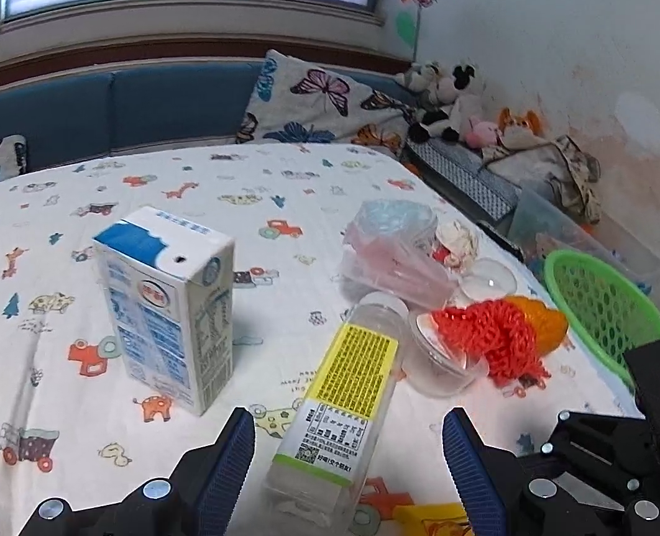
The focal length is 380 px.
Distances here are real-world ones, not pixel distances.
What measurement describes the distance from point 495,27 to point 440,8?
35.7 cm

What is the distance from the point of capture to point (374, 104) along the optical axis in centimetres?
129.3

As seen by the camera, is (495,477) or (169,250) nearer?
(495,477)

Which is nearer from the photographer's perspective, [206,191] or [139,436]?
[139,436]

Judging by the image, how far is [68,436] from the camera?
0.176 m

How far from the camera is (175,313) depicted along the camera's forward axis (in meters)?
0.164

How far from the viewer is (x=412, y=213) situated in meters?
0.268

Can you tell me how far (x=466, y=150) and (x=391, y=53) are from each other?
956 millimetres

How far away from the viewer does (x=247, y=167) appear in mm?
517

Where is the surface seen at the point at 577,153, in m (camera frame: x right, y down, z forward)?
(0.760, -0.387, 0.978)

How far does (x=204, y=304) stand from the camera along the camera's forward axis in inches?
6.85

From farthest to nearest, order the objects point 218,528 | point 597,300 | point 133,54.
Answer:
1. point 133,54
2. point 597,300
3. point 218,528

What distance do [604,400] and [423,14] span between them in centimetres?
188.2

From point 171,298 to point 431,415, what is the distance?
185mm

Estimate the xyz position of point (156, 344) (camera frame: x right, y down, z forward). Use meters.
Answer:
(-0.092, 0.038, 0.185)

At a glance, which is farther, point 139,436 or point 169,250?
point 139,436

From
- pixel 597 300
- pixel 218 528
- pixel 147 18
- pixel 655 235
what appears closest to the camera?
pixel 218 528

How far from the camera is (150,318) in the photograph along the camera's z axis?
174 mm

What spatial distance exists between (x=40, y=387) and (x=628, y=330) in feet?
2.447

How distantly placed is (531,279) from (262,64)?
1146 millimetres

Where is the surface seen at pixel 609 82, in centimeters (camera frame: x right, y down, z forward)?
(85.7, -62.6, 86.1)

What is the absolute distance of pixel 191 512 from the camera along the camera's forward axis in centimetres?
6.5

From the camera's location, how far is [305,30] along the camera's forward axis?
1.758 meters
